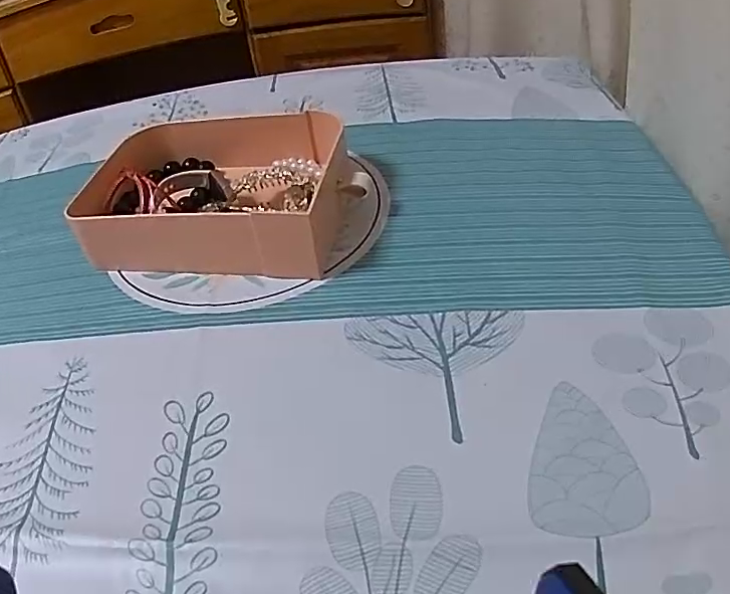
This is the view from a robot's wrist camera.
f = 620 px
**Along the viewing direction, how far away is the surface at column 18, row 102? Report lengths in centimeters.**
approximately 109.8 cm

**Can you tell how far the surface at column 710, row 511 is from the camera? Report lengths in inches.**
approximately 9.5 in

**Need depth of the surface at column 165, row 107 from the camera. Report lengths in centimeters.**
approximately 58.9 cm

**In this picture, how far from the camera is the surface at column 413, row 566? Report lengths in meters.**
approximately 0.237 m

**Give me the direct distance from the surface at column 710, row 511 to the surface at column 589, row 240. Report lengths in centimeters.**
approximately 19.3 cm

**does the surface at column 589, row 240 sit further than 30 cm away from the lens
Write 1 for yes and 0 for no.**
1

